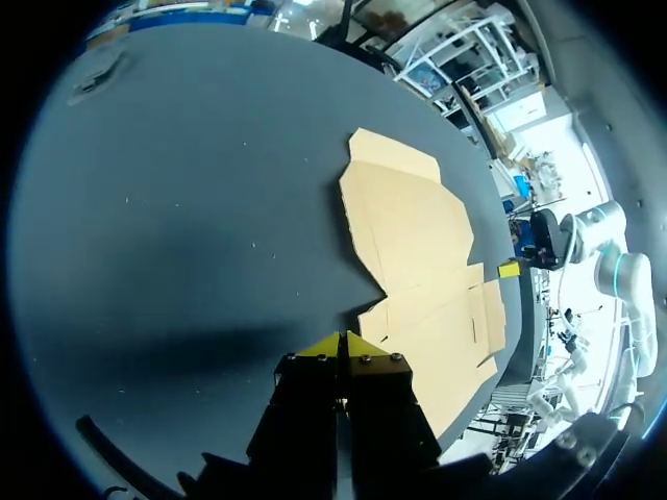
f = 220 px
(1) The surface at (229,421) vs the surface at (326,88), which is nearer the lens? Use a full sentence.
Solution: Comparing the surface at (229,421) with the surface at (326,88), the nearer to the camera is the surface at (229,421).
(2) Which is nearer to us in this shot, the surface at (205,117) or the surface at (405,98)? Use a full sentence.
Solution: In this photo, of the surface at (205,117) and the surface at (405,98), the one closer to the camera is the surface at (205,117).
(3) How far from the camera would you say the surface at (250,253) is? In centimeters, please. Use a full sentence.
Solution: The camera's distance to the surface at (250,253) comes out to 13.7 cm.
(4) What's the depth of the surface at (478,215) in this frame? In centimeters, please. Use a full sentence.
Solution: The distance from the camera to the surface at (478,215) is 40.9 cm.
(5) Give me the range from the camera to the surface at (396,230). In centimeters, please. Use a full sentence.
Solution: The surface at (396,230) is at a depth of 22.5 cm.
